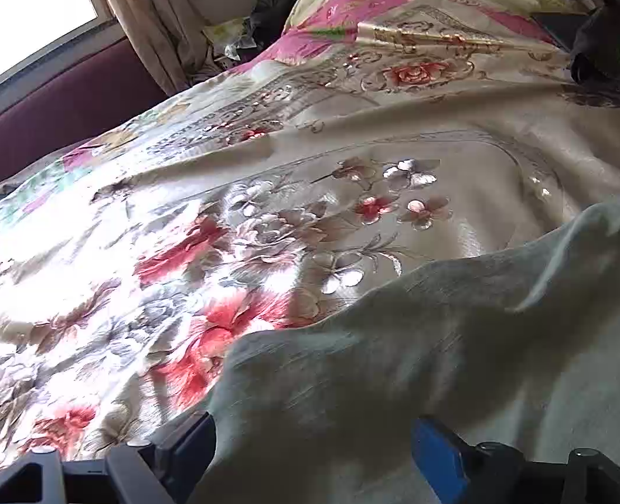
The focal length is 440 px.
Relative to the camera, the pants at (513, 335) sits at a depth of 18.1 centimetres.
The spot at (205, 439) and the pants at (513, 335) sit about 13.9 centimetres from each other.
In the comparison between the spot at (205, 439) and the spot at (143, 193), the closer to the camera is the spot at (205, 439).
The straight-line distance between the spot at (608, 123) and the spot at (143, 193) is 53.1 centimetres.
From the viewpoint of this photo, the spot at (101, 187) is 61.5 centimetres away.
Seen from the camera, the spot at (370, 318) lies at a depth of 20.0 centimetres.
